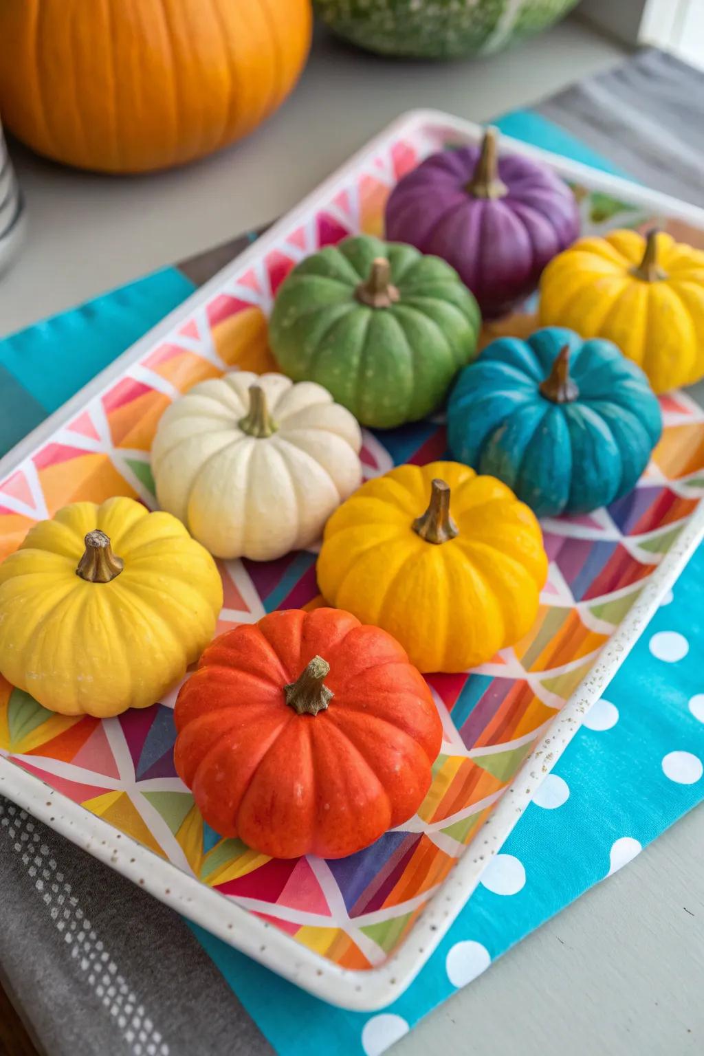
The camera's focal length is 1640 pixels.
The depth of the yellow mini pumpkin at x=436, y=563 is 581 mm.
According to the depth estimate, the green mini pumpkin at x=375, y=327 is 647 mm from the camera.
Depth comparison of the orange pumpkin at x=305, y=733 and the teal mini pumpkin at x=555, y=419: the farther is the teal mini pumpkin.
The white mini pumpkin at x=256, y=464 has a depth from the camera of 610 mm.
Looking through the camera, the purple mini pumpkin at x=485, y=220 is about 695 mm away.
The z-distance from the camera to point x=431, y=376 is 652 mm.
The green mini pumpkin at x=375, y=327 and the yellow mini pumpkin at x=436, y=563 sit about 115 mm from each other.
